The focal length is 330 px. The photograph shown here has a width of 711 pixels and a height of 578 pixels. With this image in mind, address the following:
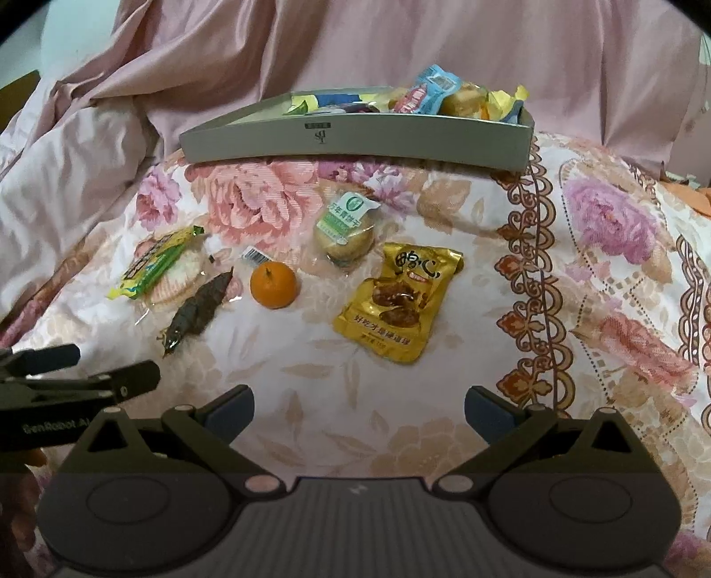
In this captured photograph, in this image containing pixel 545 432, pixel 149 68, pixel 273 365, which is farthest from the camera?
pixel 149 68

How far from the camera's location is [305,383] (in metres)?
0.197

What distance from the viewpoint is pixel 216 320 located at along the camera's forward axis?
0.238 metres

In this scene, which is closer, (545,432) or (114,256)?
(545,432)

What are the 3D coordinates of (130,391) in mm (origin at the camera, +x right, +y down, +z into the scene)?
(-124, 45, 142)

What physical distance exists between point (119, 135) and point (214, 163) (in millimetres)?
222

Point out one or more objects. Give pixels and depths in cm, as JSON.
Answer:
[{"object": "green label", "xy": [345, 231], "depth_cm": 24.7}, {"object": "rumpled pink quilt", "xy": [400, 45], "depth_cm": 40.0}, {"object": "shallow grey tray", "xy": [356, 138], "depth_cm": 23.2}, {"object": "gold foil pouch", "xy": [400, 303], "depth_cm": 22.4}, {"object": "light-blue packet", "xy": [429, 91], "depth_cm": 21.9}, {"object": "floral bedspread", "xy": [445, 378], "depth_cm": 18.9}]

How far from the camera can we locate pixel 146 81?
0.306m

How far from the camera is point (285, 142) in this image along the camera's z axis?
0.830 ft

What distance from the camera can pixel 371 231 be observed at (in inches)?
10.12

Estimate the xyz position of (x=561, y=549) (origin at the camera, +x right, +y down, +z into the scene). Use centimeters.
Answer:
(3.1, 3.7, 3.3)

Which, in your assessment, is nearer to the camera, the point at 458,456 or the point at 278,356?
the point at 458,456

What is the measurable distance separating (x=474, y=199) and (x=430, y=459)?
0.191 metres

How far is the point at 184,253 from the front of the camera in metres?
0.271

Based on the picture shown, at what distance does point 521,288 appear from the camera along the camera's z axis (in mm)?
218

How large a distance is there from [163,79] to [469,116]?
419 mm

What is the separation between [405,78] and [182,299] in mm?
470

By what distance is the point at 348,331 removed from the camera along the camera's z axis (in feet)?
0.715
